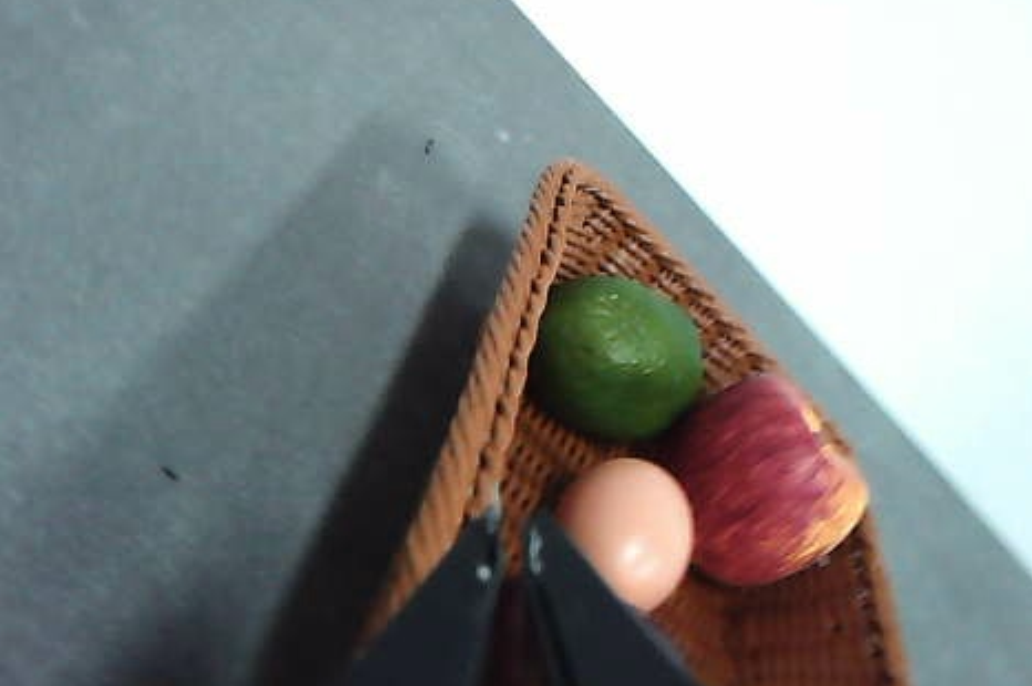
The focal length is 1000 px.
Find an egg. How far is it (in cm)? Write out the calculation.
Pixel: (623, 510)
Edge pixels: (592, 469), (679, 580)
Size in pixels = √((679 - 592)² + (580 - 469)²) = 141 px
Physical size ≈ 4.3 cm
Distance from the camera = focal length · physical size / size in pixels = 1000 · 4.3 / 141 = 30.5 cm
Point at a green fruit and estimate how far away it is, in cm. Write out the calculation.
Pixel: (614, 370)
Edge pixels: (599, 437), (639, 283)
Size in pixels = √((639 - 599)² + (437 - 283)²) = 159 px
Physical size ≈ 5.8 cm
Distance from the camera = focal length · physical size / size in pixels = 1000 · 5.8 / 159 = 36.5 cm
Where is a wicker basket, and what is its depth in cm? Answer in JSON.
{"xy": [807, 647], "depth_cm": 36.5}
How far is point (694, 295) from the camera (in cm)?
43.0
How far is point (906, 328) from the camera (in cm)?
78.7
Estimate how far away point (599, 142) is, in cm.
67.5
